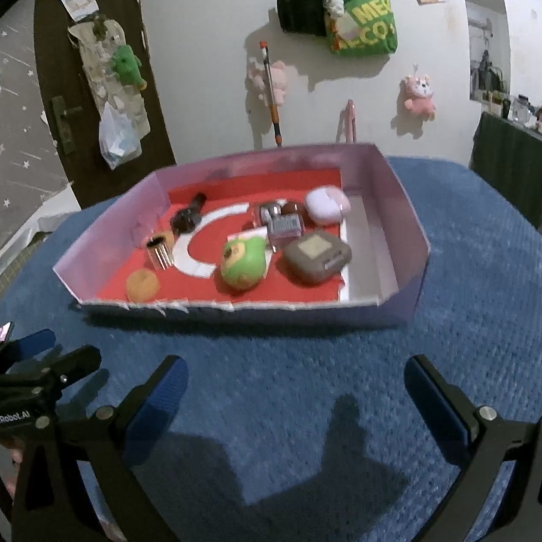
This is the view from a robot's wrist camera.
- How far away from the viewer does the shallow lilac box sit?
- Roughly 25.7 cm.
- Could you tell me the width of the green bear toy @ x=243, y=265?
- Roughly 3.8 cm.
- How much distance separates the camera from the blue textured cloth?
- Roughly 13.3 cm.
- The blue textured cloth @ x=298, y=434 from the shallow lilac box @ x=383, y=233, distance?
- Roughly 20.5 cm.
